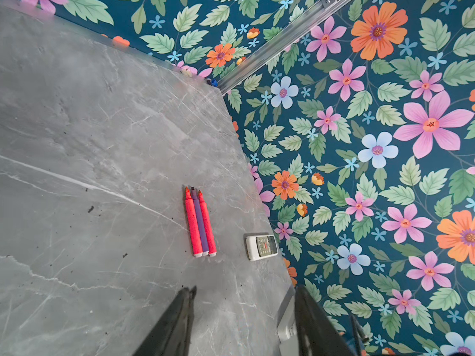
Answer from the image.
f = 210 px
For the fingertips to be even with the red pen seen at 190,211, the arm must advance 10.3in.
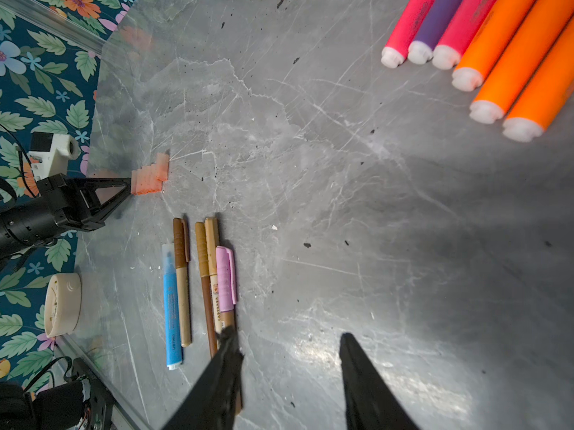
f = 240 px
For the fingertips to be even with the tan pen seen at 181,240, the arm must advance 7.1in.
